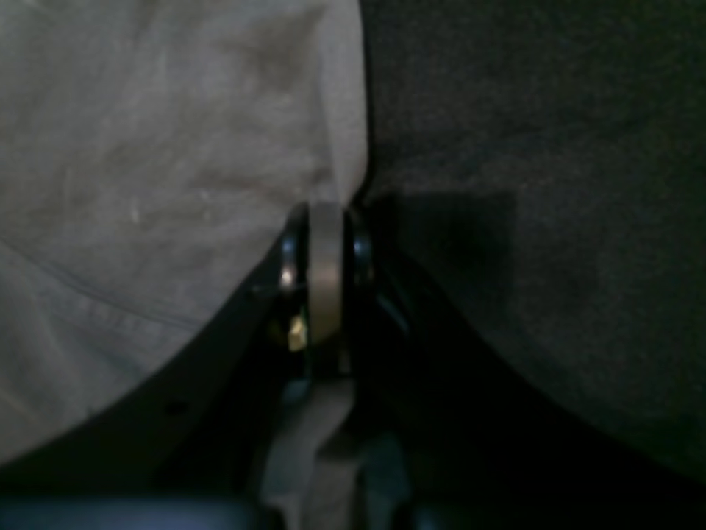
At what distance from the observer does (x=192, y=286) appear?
12.4cm

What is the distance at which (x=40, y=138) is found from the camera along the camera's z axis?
0.121 m

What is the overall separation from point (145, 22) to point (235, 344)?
10.5 cm

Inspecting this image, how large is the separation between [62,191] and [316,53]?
0.297ft

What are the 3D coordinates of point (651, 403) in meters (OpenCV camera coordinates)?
(0.091, 0.042, 0.126)

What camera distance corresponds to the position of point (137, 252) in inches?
4.88

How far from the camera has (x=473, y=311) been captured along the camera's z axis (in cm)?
12.3

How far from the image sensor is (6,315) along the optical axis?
13.5 cm

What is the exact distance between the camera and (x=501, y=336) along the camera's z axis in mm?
124

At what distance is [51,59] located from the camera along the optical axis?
0.122 meters

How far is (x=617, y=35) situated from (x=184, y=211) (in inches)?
5.01

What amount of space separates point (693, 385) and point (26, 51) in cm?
23.0

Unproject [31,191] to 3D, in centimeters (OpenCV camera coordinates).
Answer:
(-10.4, -2.4, 12.5)

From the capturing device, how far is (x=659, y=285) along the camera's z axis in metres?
0.119

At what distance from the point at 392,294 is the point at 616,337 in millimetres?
81

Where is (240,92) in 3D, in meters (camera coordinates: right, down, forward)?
(-0.032, -0.049, 0.113)

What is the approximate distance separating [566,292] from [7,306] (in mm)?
184

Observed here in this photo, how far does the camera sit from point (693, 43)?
0.106 m
